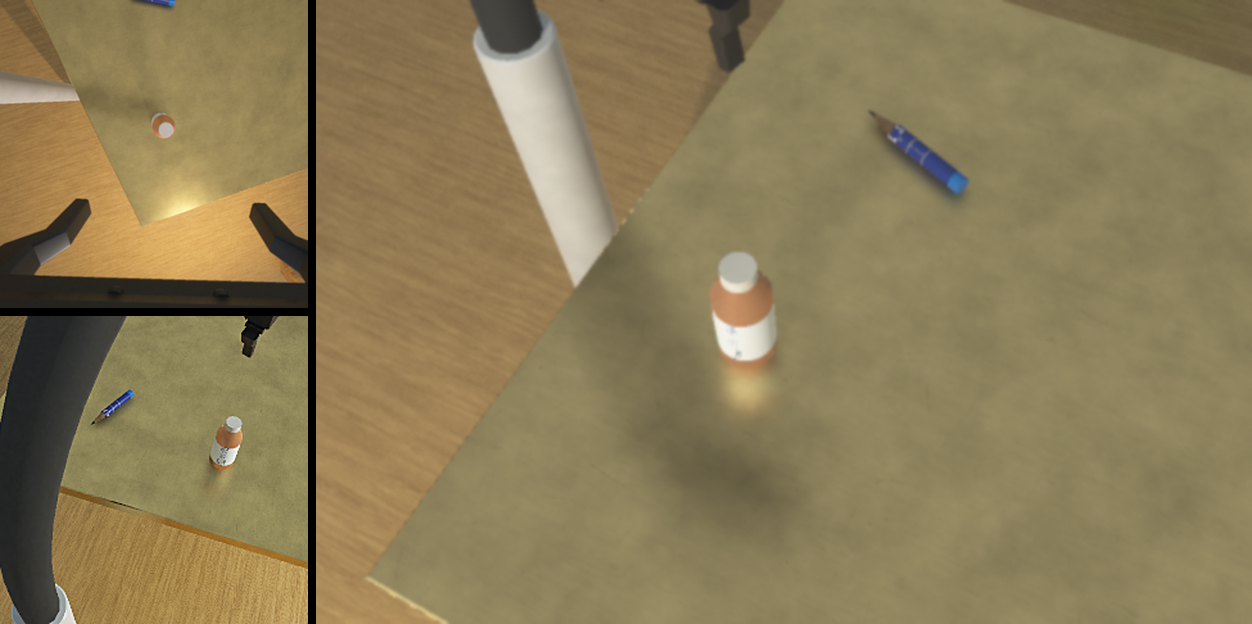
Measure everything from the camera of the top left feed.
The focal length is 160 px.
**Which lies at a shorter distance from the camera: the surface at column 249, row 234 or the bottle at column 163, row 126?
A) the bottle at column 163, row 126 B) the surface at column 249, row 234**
A

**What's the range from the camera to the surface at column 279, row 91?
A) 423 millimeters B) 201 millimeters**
A

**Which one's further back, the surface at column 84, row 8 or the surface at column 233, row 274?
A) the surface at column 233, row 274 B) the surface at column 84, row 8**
A

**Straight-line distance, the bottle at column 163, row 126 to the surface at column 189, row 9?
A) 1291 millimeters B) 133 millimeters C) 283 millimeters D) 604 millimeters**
C

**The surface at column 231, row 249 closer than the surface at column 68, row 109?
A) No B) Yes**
A

